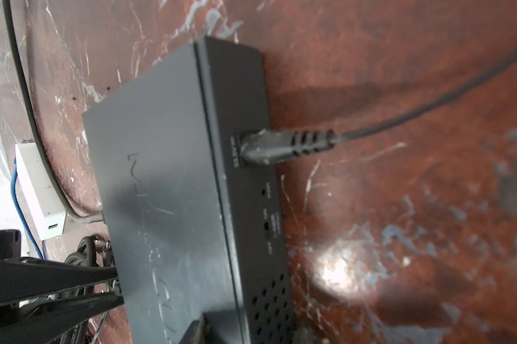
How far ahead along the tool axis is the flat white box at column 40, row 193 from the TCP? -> About 7.9in.
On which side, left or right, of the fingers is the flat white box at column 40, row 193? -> Left.
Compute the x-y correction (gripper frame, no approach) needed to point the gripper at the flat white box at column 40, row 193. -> 9.2in left and 2.0in down.
